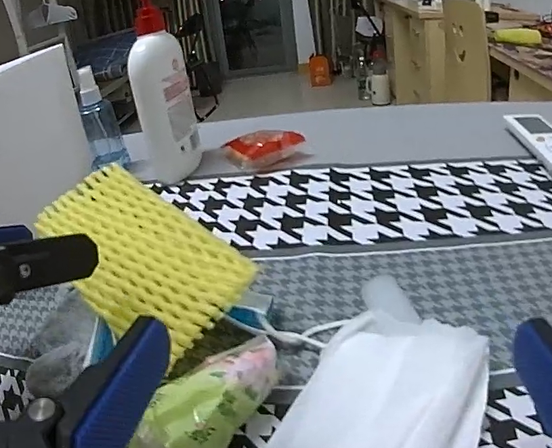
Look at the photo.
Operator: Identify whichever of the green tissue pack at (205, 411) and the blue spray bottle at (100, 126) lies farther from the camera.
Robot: The blue spray bottle
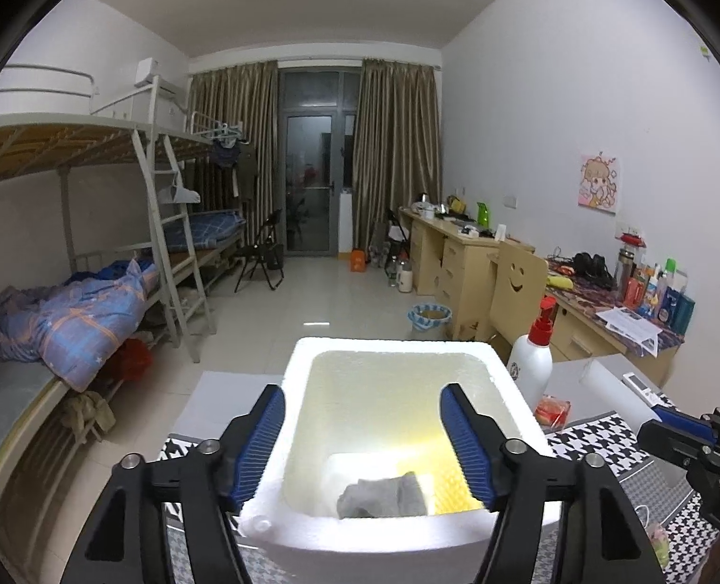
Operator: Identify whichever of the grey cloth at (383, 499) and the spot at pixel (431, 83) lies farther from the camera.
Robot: The spot at pixel (431, 83)
